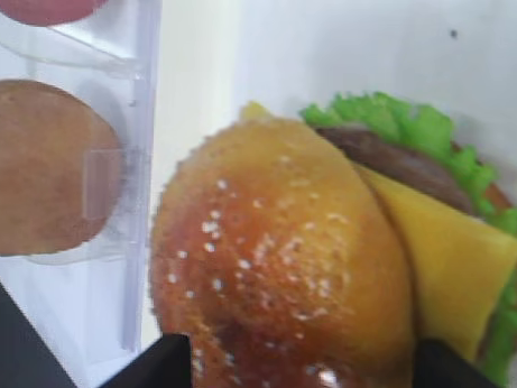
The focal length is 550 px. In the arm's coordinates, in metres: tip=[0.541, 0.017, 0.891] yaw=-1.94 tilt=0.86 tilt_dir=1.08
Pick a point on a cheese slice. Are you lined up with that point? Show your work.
Cheese slice: pixel (441, 262)
Going straight down, the gripper lands at: (307, 364)
Gap right in the image ≈ 0.017 m
Gap up in the image ≈ 0.023 m
Image right, in the arm's axes = (cos(yaw), sin(yaw)) = (cos(-1.94), sin(-1.94)) = (-0.361, -0.933)
Image up, in the arm's axes = (-sin(yaw), cos(yaw)) = (0.933, -0.361)
Move = gap right · image right + gap up · image up = 0.017 · (-0.361, -0.933) + 0.023 · (0.933, -0.361) = (0.015, -0.024) m
Target = tip + move = (0.541, 0.017) + (0.015, -0.024) = (0.556, -0.007) m
Length of the move = √(0.015² + (-0.024)²) = 0.028 m
Lined up (within 0.02 m)? 0.028 ≥ 0.02, so no
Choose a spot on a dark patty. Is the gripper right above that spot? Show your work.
Dark patty: pixel (390, 163)
Going straight down, the gripper lands at: (307, 364)
Gap right in the image ≈ -0.004 m
Gap up in the image ≈ 0.043 m
Image right, in the arm's axes = (cos(yaw), sin(yaw)) = (cos(-1.94), sin(-1.94)) = (-0.361, -0.933)
Image up, in the arm's axes = (-sin(yaw), cos(yaw)) = (0.933, -0.361)
Move = gap right · image right + gap up · image up = -0.004 · (-0.361, -0.933) + 0.043 · (0.933, -0.361) = (0.042, -0.012) m
Target = tip + move = (0.541, 0.017) + (0.042, -0.012) = (0.583, 0.005) m
Length of the move = √(0.042² + (-0.012)²) = 0.044 m
Lined up (within 0.02 m)? 0.044 ≥ 0.02, so no
